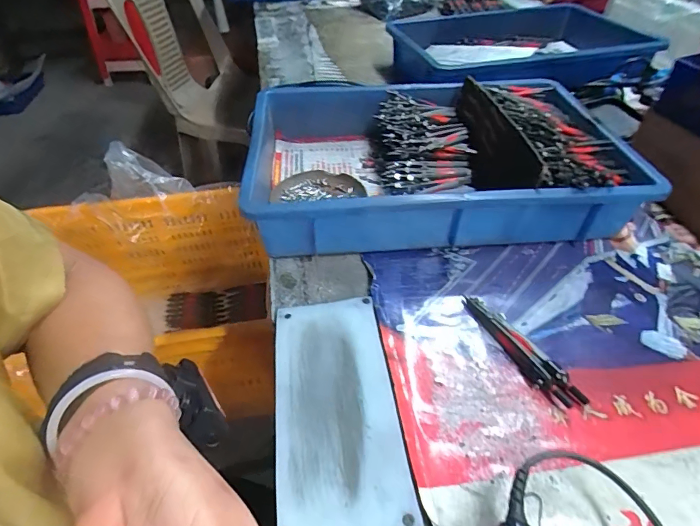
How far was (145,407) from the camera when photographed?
0.722 feet

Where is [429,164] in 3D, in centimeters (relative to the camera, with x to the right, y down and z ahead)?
(10.1, -12.6, 53.1)

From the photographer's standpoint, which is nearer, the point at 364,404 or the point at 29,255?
the point at 29,255

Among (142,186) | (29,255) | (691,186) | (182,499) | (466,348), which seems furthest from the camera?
(142,186)

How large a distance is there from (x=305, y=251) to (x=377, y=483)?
24.4 cm

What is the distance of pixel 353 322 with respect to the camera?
387 millimetres

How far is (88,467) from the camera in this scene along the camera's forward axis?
0.653ft

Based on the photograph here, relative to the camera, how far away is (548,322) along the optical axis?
402 mm

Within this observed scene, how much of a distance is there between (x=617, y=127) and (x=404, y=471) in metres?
0.647

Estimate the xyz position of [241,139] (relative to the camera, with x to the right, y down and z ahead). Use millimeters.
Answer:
(-314, -358, 1208)

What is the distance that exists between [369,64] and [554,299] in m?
0.713

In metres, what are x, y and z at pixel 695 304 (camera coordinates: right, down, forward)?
(0.346, 0.041, 0.417)

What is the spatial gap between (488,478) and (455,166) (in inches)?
14.48

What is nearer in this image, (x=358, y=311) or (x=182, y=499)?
(x=182, y=499)

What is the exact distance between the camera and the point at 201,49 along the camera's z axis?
4.979ft

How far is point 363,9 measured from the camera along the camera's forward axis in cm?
129.5

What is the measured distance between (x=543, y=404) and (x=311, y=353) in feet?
0.645

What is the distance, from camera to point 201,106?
1.376 meters

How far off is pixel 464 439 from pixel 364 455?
0.079 meters

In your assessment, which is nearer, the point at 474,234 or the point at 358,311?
the point at 358,311

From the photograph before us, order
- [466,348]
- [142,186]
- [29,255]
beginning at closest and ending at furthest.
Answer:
[29,255] → [466,348] → [142,186]

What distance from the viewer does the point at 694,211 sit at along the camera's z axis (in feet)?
1.643

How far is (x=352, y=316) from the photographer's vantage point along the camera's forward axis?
39.3cm
